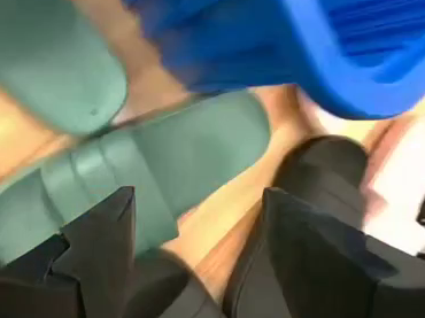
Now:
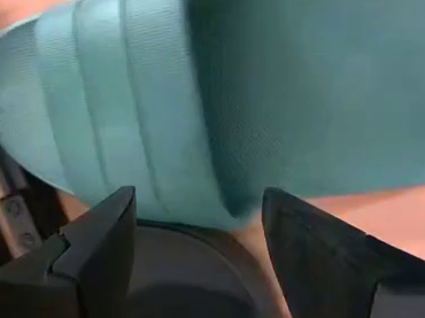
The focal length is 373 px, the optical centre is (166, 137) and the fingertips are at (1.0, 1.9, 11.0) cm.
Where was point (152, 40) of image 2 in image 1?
[127, 164]
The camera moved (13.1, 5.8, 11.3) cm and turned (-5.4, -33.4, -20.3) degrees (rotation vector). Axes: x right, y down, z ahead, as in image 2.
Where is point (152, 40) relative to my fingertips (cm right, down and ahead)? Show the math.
Match in image 1: (127, 164)
Lens distortion: small
Corrected for the turn = (127, 164) rotated by (5.4, 33.4, 20.3) degrees = (353, 155)
Parallax in x = 353 - 152 = 201 px
Pixels from centre = 353 - 166 = 187 px
Depth = (focal length * move right - pixels from centre * move ahead) / parallax = (373 * 13.1 - 187 * 11.3) / 201 = (4886.3 - 2113.1) / 201 = 2773.2 / 201 = 13.8 cm
Right of the camera = (x - centre x) * depth / focal length = (152 - 166) * 13.8 / 373 = -0.5 cm
Down from the camera = (y - centre y) * depth / focal length = (40 - 137) * 13.8 / 373 = -3.6 cm
Offset = (right, down, depth) - fingertips = (-0.5, -3.6, 13.8) - (1.0, 1.9, 11.0) = (-1.5, -5.5, 2.8) cm
If I closed now, would that point be between the fingertips? no
